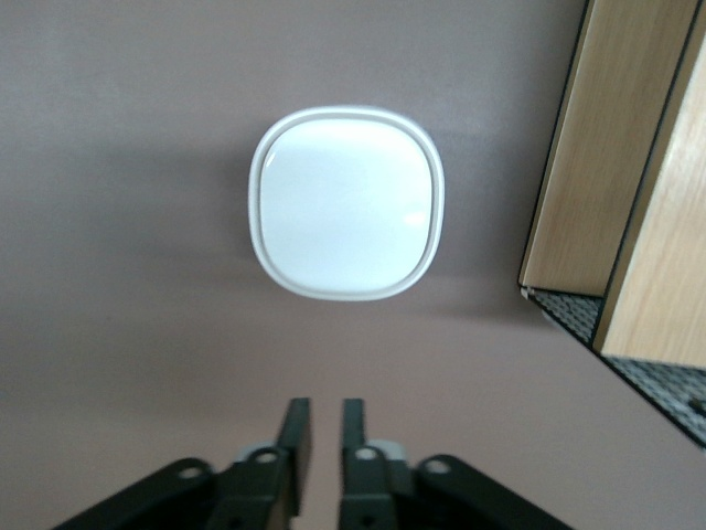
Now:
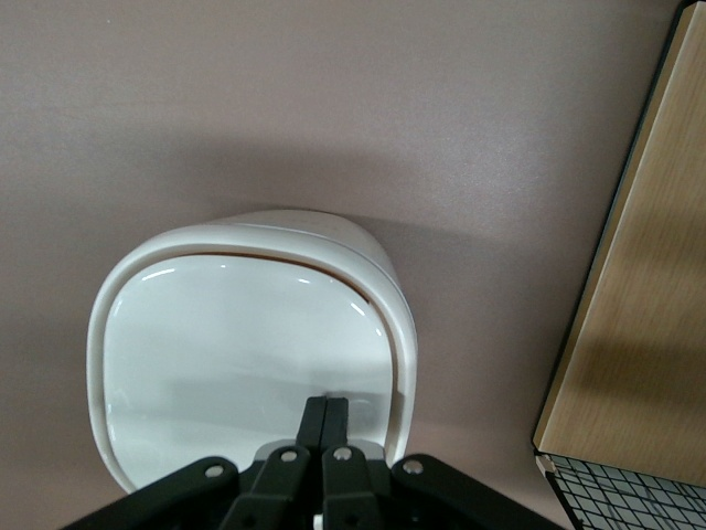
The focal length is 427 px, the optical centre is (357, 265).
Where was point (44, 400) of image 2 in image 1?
[160, 284]
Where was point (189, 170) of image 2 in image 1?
[265, 98]
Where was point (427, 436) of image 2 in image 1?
[444, 286]
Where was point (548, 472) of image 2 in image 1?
[530, 295]
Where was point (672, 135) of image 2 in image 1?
[597, 49]
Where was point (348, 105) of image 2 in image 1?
[376, 44]
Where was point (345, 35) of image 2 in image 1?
out of view
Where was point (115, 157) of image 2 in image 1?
[210, 92]
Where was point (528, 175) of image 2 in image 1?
[504, 86]
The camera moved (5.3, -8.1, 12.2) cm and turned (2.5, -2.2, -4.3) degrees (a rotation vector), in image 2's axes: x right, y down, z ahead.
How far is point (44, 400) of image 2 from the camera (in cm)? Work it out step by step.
Same point in image 1: (160, 284)
Lens distortion: small
Corrected for the turn = (160, 284) rotated by (-2.5, 2.2, 4.3) degrees = (178, 288)
Shift in x = 178 - 44 = 134 px
Pixels from centre = 178 - 357 = -179 px
Depth = (focal length · move right - pixels from centre · move ahead) / shift = (427 · 5.3 - (-179) · 12.2) / 134 = (2263.1 - (-2183.8)) / 134 = 4446.9 / 134 = 33.2 cm
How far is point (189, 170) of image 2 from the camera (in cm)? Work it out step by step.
Same point in image 1: (265, 98)
Lens distortion: small
Corrected for the turn = (265, 98) rotated by (-2.5, 2.2, 4.3) degrees = (295, 115)
Shift in x = 295 - 189 = 106 px
Pixels from centre = 295 - 357 = -62 px
Depth = (focal length · move right - pixels from centre · move ahead) / shift = (427 · 5.3 - (-62) · 12.2) / 106 = (2263.1 - (-756.4)) / 106 = 3019.5 / 106 = 28.5 cm
